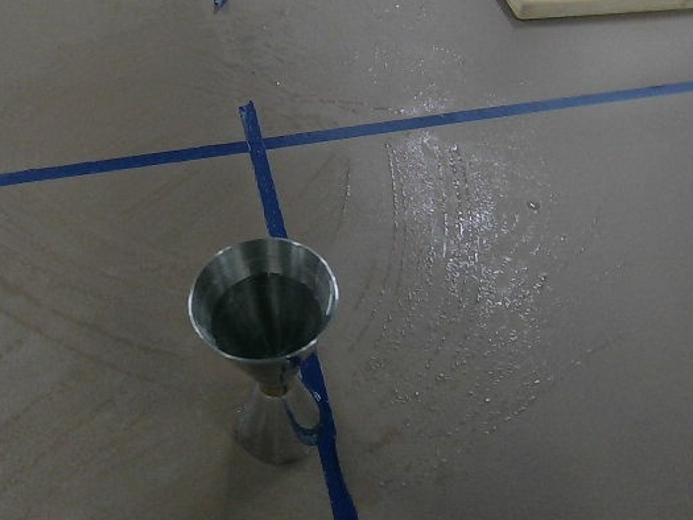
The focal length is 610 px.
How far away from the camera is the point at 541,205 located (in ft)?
1.246

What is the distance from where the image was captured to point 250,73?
17.24 inches

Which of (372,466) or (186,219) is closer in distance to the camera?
(372,466)

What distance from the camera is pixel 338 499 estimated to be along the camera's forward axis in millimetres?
273

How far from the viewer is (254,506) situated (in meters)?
0.270

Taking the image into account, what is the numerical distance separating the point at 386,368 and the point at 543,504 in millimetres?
96

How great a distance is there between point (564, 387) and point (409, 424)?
8.3 centimetres

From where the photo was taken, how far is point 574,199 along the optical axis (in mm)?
384

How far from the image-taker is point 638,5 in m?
0.505

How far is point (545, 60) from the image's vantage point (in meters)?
0.465

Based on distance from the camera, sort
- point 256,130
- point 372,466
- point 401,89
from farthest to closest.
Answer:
point 401,89, point 256,130, point 372,466

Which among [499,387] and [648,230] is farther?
[648,230]

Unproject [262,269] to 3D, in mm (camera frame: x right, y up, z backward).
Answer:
(-30, -4, -220)

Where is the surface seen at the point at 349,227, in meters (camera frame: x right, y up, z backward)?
(0.002, 0.019, -0.363)

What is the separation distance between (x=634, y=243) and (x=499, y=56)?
7.29 inches

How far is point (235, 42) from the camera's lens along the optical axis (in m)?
0.457

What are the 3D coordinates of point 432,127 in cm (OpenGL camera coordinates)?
(5.8, 9.0, -41.6)

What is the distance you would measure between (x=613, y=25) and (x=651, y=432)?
0.349 meters

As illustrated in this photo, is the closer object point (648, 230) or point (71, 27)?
point (648, 230)

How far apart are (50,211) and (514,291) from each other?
0.877 ft

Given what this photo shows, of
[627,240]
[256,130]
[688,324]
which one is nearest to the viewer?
[688,324]

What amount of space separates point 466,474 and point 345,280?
0.120 m

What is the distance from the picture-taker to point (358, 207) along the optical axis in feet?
1.220
